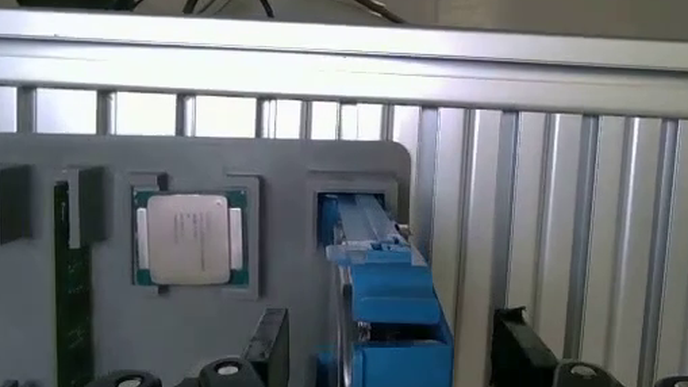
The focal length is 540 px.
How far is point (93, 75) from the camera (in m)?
0.262
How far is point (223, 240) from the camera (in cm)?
24.9
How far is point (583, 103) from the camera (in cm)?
27.3
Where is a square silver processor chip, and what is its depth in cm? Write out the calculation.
Pixel: (188, 223)
Edge pixels: (186, 194), (188, 283)
Span in the image = √((188 - 186)² + (283 - 194)²) = 89 px
Physical span ≈ 4.2 cm
Distance from the camera = focal length × physical span / span in the image = 540 × 4.2 / 89 = 25.5 cm
